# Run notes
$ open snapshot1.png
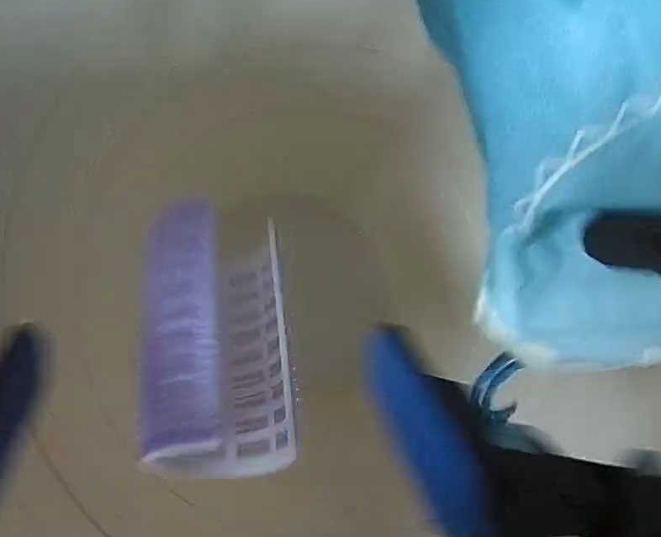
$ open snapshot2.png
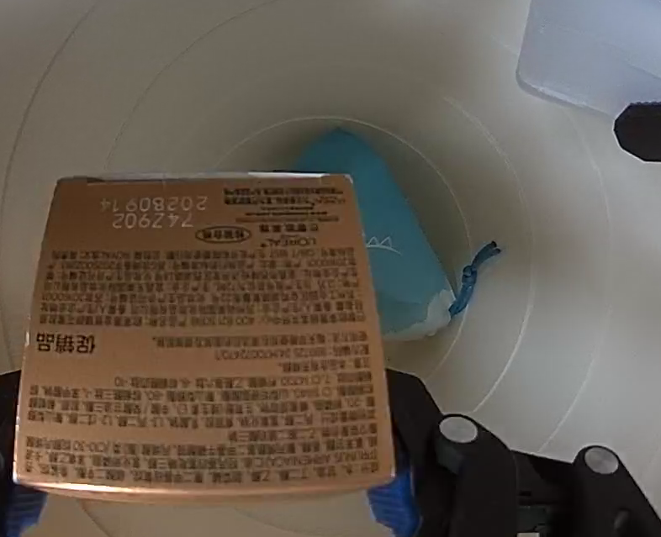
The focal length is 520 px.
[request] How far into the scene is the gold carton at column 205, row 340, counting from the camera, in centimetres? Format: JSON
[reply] {"estimate_cm": 7.2}
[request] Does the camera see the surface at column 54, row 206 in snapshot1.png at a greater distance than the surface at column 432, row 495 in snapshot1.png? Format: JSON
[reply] {"estimate": true}
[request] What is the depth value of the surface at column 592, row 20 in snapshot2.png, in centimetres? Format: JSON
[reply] {"estimate_cm": 9.6}
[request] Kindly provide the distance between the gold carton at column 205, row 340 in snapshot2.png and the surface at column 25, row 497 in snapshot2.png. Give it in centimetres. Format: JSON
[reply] {"estimate_cm": 3.9}
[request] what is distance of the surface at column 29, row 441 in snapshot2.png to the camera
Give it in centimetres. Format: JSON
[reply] {"estimate_cm": 6.0}
